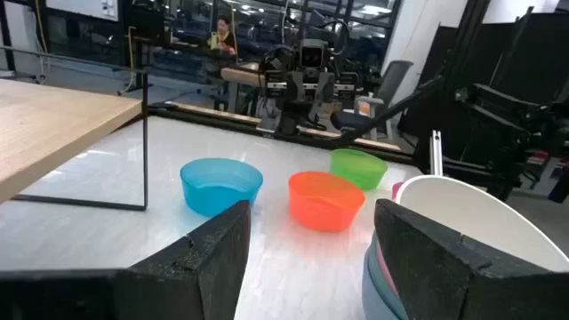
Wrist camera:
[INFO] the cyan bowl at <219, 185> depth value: 44.8 centimetres
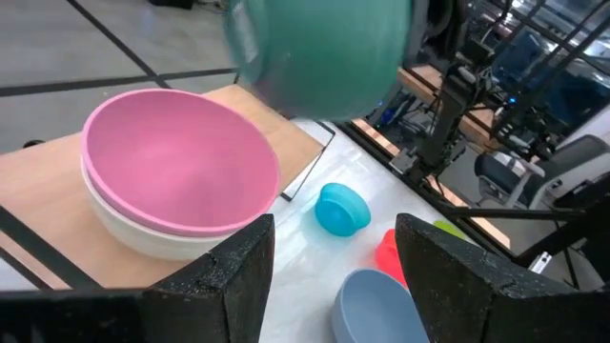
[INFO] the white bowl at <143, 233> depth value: 20.4 centimetres
